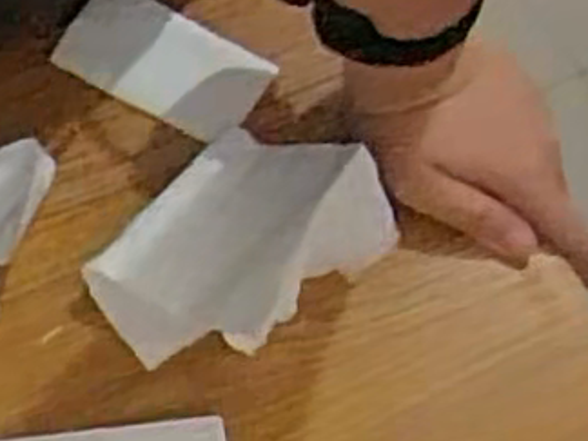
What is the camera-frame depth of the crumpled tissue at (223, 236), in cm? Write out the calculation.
Edge pixels: (115, 333), (364, 148)
Real span across the view ≈ 13.2 cm
Span in the image = sqrt((364 - 115)^2 + (333 - 148)^2) = 310 px
Focal length ≈ 1250 px
Distance = focal length * real span / span in the image = 1250 * 13.2 / 310 = 53.2 cm
